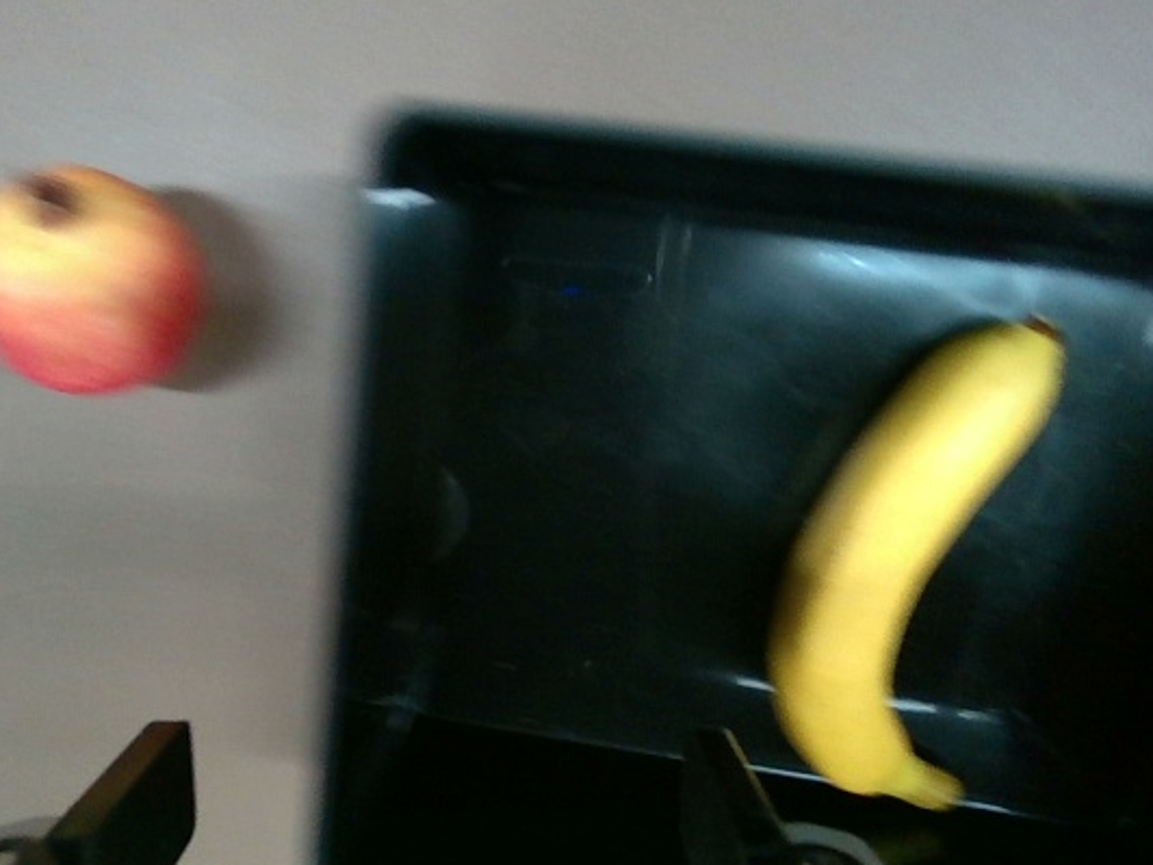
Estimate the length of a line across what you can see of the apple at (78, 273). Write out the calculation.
True size ≈ 7.3 cm
Edges: (28, 375), (125, 181)
Size in pixels = √((125 - 28)² + (375 - 181)²) = 217 px
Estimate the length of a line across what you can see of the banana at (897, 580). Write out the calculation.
True size ≈ 17.2 cm
Edges: (846, 790), (958, 333)
Size in pixels = √((958 - 846)² + (790 - 333)²) = 471 px
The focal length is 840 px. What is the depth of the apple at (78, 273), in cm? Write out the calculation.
Depth = focal length · true size / size in pixels = 840 · 7.3 / 217 = 28.3 cm
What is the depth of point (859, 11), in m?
0.282
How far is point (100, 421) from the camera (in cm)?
35.0
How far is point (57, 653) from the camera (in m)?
0.379
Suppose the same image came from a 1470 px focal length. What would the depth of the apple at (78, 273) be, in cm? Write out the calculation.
Depth = focal length · true size / size in pixels = 1470 · 7.3 / 217 = 49.5 cm
